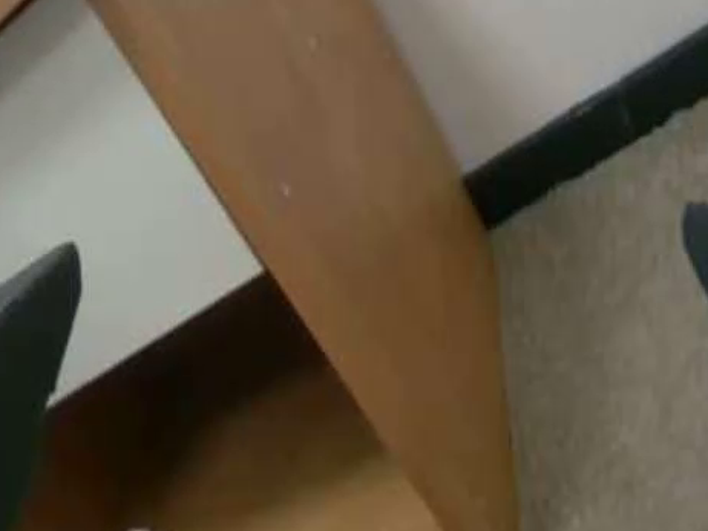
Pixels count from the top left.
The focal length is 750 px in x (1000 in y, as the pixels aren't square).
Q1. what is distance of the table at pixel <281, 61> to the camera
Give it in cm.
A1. 45.2 centimetres

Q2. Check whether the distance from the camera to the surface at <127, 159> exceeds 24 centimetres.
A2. Yes

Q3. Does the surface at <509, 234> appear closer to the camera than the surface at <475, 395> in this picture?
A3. No

